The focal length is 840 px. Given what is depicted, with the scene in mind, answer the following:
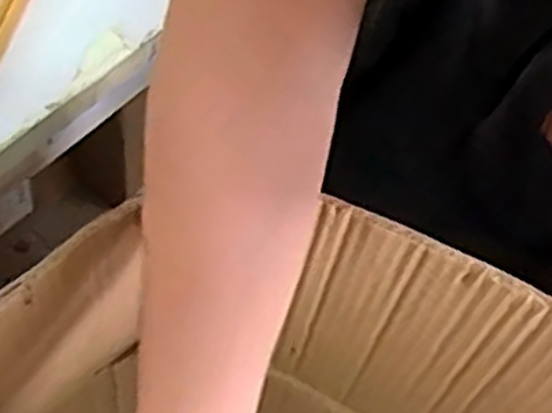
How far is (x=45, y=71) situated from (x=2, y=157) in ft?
0.234

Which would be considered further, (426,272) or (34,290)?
(426,272)

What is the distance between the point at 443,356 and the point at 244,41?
0.768 feet

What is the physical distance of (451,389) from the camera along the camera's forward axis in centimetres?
47.6

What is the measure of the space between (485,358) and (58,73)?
1.050ft

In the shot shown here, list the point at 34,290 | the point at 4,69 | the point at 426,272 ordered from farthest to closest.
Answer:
the point at 4,69 > the point at 426,272 > the point at 34,290

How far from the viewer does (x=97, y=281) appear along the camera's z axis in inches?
16.22

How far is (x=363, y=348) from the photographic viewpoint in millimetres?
492

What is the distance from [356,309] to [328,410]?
5.53 inches

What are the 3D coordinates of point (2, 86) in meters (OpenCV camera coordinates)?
(-0.182, -0.080, 0.541)

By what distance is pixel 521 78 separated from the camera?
0.425 metres

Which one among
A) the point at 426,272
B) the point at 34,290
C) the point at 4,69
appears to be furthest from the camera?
the point at 4,69

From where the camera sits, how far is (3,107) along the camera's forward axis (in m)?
0.522

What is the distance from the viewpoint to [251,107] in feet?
1.014

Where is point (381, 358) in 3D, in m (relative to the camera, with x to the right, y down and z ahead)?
(0.060, 0.088, 0.491)

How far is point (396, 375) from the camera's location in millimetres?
496

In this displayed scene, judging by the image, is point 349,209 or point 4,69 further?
point 4,69

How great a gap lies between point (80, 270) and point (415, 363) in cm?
19.8

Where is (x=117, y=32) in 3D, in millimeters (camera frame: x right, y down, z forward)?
(-111, -122, 573)

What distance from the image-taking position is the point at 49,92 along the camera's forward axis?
0.536m

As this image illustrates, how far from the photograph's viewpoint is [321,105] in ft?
1.093

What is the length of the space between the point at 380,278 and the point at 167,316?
136mm
